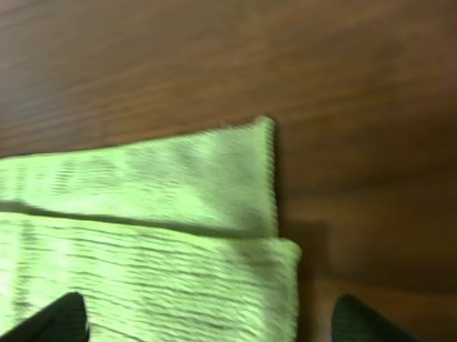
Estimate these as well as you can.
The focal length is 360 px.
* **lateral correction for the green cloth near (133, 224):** left
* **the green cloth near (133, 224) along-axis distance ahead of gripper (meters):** 0.07
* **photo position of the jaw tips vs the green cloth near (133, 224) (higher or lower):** lower
